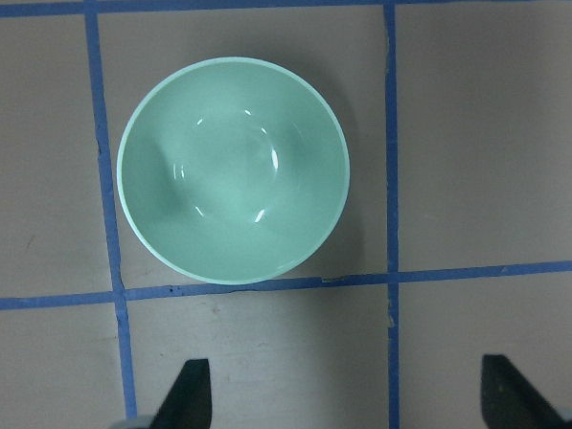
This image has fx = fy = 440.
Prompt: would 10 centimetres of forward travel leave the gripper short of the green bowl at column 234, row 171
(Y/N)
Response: Y

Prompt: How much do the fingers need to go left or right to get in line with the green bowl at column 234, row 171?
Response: From here, 0.074 metres to the left.

